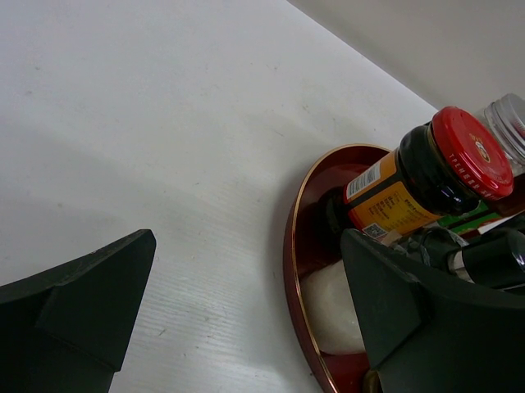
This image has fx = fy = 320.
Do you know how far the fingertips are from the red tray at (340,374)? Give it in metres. Approx. 0.153 metres
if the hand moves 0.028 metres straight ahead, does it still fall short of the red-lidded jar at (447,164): Yes
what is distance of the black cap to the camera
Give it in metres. Approx. 0.140 metres
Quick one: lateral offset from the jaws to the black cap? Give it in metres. 0.110 metres right
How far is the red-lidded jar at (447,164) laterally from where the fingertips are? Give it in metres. 0.116 metres right
